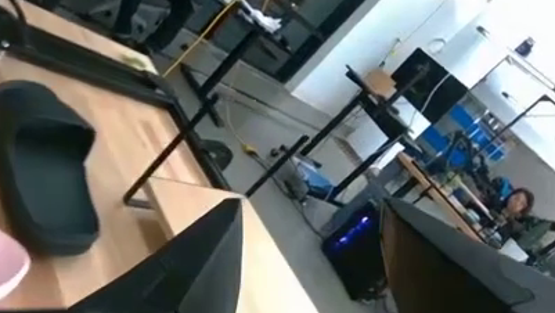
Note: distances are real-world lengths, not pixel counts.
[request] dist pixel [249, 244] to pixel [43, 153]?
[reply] about 27.2 centimeters
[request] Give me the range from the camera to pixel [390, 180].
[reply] about 363.0 centimeters
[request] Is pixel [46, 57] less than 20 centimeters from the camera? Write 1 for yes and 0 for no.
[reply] 0
